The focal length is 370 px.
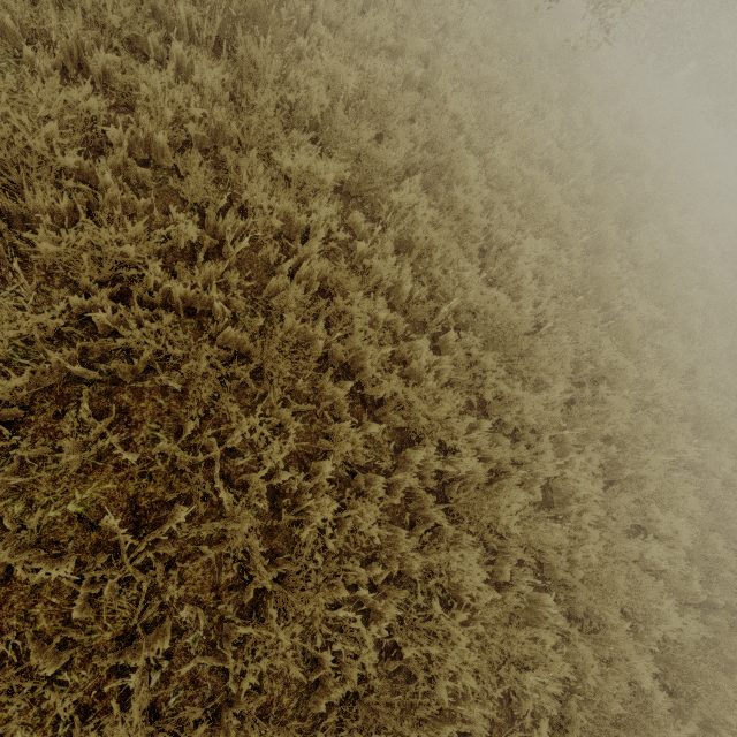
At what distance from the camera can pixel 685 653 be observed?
4.30 m

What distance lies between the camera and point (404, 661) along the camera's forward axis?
3092 mm

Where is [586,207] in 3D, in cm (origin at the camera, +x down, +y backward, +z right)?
(-324, -743, 440)

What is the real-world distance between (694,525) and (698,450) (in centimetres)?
142

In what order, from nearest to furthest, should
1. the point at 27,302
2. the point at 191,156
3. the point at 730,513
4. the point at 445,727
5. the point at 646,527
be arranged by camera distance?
the point at 27,302, the point at 445,727, the point at 191,156, the point at 646,527, the point at 730,513

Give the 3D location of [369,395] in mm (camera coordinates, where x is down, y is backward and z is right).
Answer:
(279, -3793, 6)

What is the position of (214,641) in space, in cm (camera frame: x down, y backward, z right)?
(188, -253, -106)

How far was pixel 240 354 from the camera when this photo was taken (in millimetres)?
3252

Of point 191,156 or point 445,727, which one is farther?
point 191,156

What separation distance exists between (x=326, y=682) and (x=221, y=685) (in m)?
0.72

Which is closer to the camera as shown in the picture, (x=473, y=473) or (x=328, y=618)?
(x=328, y=618)

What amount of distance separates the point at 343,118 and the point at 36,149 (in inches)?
117

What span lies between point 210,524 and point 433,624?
193cm

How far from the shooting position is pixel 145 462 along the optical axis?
266 centimetres

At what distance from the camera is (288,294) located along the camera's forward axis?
3.40 metres

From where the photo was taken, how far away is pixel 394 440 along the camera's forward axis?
378cm

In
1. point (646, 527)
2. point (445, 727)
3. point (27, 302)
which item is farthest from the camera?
point (646, 527)

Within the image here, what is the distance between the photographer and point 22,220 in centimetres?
261

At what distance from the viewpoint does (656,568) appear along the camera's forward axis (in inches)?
197

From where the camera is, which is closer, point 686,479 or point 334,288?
point 334,288

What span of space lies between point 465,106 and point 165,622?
294 inches

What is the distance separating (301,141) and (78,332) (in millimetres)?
3010

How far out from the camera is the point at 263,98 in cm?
369
